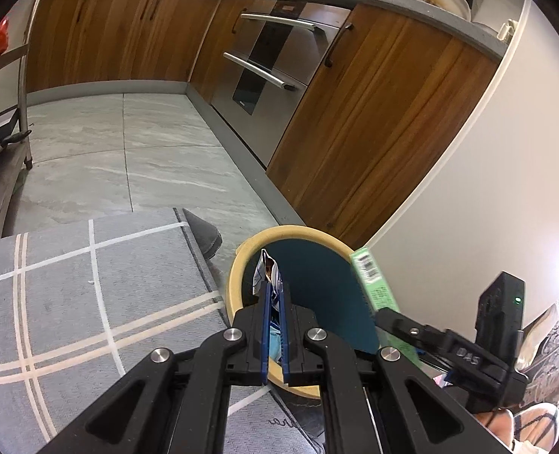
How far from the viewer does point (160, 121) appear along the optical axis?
3.114ft

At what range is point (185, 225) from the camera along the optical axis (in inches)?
12.46

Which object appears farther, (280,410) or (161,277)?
(161,277)

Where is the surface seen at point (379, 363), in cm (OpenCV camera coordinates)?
(3.1, 4.2, 5.8)

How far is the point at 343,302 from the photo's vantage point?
15.78 inches

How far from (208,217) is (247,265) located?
1.392 ft

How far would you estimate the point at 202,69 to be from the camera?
1.078m

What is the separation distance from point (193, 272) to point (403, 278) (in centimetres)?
33.4

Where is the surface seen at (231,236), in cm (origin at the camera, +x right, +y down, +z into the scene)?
(-14.0, 2.8, 66.0)

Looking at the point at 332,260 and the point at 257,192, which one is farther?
the point at 257,192

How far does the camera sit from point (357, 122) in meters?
0.487

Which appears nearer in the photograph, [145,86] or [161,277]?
[161,277]

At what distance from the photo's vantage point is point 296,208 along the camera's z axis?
68.8 cm

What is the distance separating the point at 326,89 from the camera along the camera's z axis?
0.530 m

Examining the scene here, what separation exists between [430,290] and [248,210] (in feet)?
1.958

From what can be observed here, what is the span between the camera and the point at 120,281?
220 millimetres

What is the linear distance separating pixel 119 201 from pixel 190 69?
1.151 m
